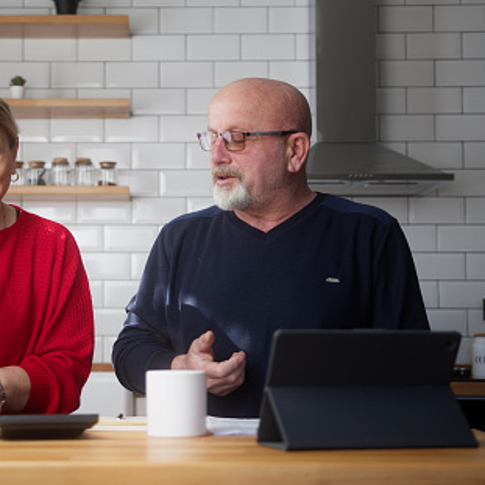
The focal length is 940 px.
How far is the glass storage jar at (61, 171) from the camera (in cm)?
411.7
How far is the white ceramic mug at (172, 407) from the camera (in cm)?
147.7
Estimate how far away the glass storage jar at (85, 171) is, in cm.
413.7
